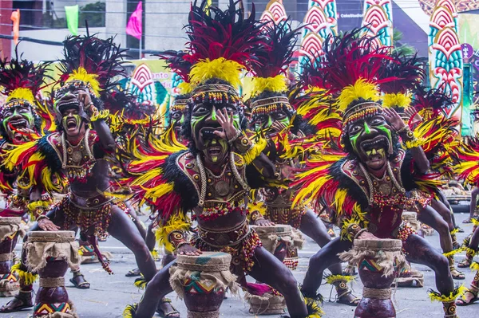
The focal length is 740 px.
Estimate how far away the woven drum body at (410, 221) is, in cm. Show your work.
Edges: (403, 211), (420, 227)
Actual span ≈ 26.6 cm
Span in pixels = √((420 - 403)² + (227 - 211)²) = 23 px
Distance = focal length · actual span / span in pixels = 740 · 26.6 / 23 = 855.8 cm
